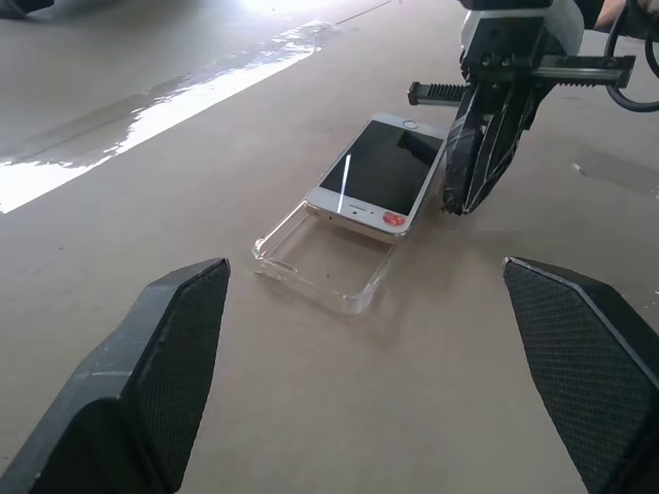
range to the spot at (472, 121):
0.217 metres.
the spot at (43, 185) depth estimate:
0.215 metres.
the spot at (381, 85) distance from viewpoint:
0.338 metres.
the spot at (603, 301) depth (from camera):
0.070 metres.
